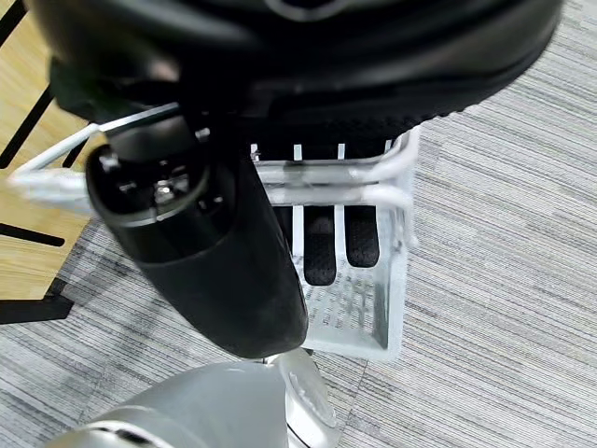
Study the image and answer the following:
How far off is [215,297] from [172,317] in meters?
0.601

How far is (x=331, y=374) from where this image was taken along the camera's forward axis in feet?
1.816

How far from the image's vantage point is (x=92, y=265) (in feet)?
2.001

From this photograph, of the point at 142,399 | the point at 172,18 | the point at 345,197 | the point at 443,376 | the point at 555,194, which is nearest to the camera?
the point at 172,18

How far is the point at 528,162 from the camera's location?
650 millimetres

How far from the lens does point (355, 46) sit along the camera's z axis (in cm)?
4.0

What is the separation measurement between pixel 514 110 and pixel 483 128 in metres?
0.095

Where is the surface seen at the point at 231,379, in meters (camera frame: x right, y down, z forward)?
(-0.038, 0.086, 0.164)

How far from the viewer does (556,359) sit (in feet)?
1.815

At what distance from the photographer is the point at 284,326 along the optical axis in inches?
3.27

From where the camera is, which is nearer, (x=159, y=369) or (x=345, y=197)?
(x=345, y=197)

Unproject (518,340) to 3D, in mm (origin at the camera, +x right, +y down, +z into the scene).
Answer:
(443, 217, 563)

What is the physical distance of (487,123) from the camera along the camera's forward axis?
67.2 cm

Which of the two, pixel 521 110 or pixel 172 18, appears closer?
pixel 172 18

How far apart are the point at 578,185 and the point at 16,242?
1099 mm

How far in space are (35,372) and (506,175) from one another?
1.090 meters

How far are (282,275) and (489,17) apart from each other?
0.199ft

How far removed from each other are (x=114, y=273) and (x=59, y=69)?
67.5cm

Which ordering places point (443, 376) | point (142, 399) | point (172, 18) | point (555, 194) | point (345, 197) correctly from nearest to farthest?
point (172, 18), point (345, 197), point (142, 399), point (443, 376), point (555, 194)

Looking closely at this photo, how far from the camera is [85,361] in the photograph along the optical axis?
0.566 meters

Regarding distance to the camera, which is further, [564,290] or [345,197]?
[564,290]

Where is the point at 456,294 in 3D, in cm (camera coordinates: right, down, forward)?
(33.1, 13.0, 58.5)

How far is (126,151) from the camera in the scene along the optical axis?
4.7 cm
